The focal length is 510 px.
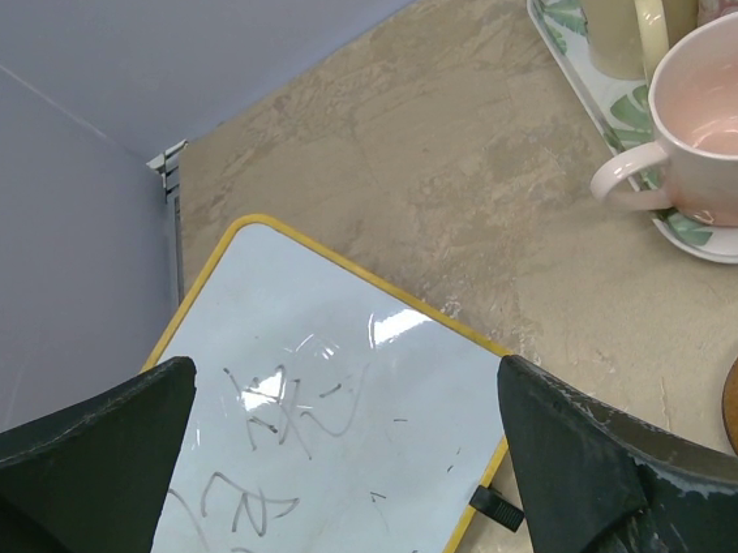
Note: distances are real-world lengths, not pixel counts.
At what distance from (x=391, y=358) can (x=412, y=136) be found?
0.234 m

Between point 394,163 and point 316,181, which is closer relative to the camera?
point 394,163

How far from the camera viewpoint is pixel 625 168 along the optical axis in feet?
0.888

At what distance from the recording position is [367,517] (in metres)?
0.291

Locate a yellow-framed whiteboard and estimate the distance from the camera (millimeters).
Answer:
[327, 407], 299 millimeters

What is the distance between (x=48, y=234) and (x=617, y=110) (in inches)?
19.60

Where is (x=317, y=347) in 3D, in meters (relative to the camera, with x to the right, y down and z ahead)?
(-0.031, 0.042, 0.303)

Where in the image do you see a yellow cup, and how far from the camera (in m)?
(622, 17), 0.324 m

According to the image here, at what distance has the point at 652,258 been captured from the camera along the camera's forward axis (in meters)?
0.324

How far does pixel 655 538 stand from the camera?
0.067 metres

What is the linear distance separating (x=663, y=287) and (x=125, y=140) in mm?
598

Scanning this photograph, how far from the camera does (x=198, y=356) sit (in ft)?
0.984

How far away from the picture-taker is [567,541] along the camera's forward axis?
0.314 feet

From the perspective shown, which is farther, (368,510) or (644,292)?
(644,292)

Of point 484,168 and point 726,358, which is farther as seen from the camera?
point 484,168

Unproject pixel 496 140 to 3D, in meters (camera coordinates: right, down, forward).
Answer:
(0.104, -0.111, 0.414)

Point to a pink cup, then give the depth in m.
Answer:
(732, 123), 0.315 m

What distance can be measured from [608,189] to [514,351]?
123 millimetres

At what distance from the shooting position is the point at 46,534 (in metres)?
0.079

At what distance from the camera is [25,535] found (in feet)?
0.245
